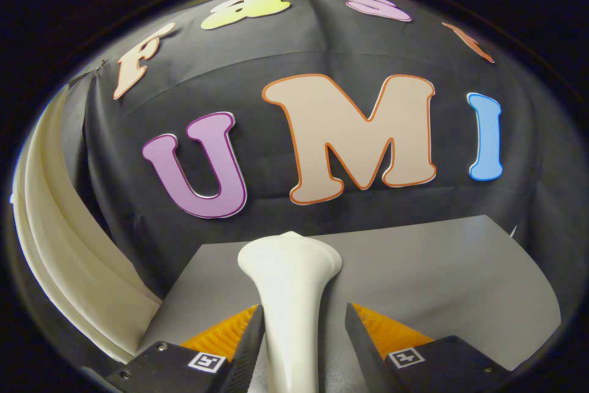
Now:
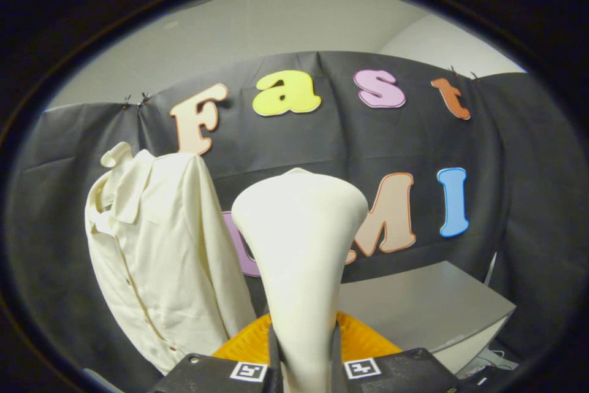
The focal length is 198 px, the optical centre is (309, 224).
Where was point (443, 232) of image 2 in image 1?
[472, 172]
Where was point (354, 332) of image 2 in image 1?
on the gripper
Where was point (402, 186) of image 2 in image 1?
[419, 94]
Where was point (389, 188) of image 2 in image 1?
[398, 93]
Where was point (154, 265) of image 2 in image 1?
out of view
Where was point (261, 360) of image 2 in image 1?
on the gripper
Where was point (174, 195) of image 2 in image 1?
out of view
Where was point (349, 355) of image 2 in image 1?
on the gripper
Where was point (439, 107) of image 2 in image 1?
out of view
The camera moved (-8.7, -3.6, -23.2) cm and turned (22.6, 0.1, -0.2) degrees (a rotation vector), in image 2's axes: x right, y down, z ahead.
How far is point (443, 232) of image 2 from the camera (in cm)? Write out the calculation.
In image 1: (472, 172)
Lens distortion: too large to triangulate
Depth ≈ 63.7 cm
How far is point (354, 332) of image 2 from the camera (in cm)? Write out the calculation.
In image 1: it moves with the camera, so can't triangulate
Depth ≈ 9.9 cm
